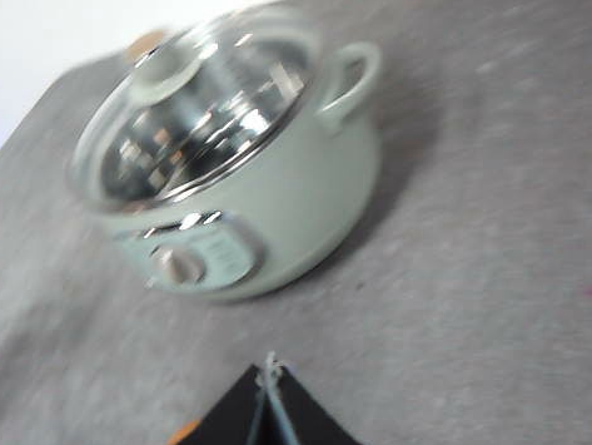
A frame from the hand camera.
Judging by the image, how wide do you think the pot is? 24.0 centimeters
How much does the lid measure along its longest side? 22.2 centimeters
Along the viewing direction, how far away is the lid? 51.8 centimeters
